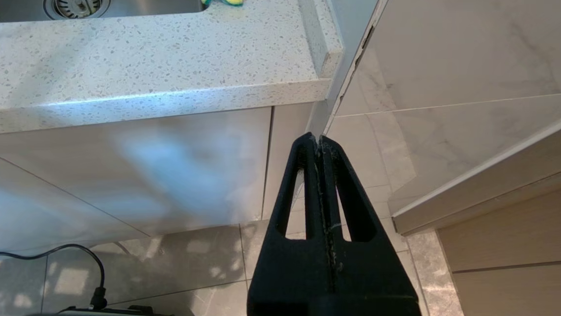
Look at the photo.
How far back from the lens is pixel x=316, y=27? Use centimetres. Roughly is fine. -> 30 cm.
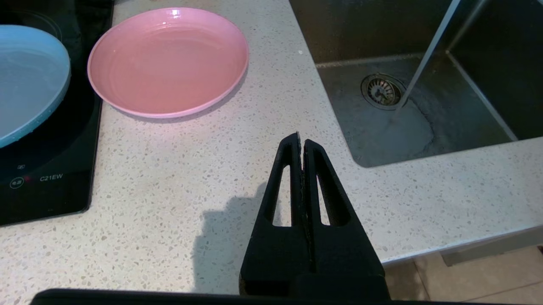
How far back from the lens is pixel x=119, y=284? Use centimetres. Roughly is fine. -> 23 cm.
